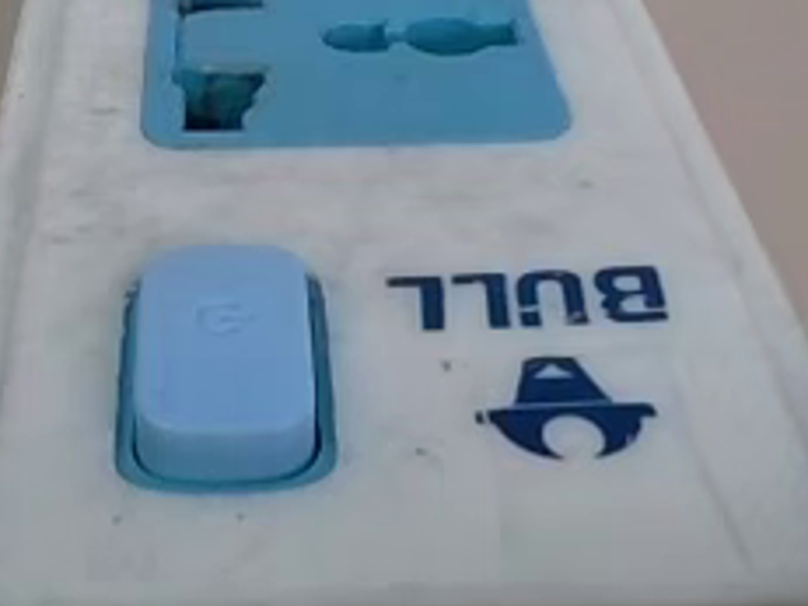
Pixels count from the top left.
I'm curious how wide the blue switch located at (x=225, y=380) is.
roughly 11 millimetres
